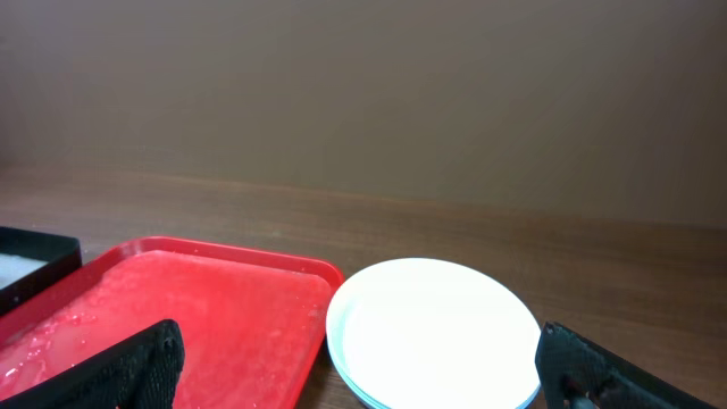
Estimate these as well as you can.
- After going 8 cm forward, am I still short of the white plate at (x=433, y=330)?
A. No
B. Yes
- B. Yes
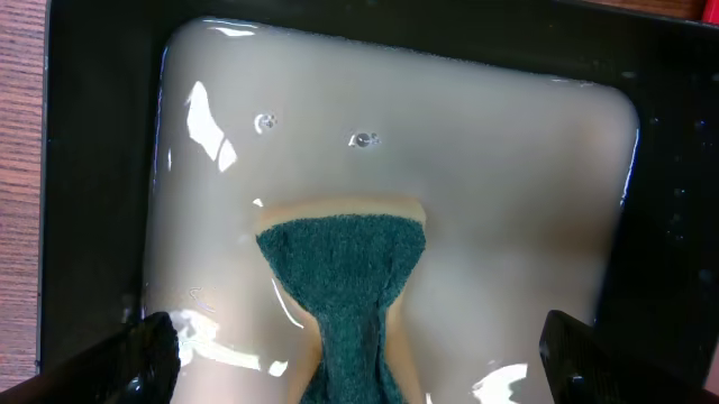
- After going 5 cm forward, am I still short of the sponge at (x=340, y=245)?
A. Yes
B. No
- B. No
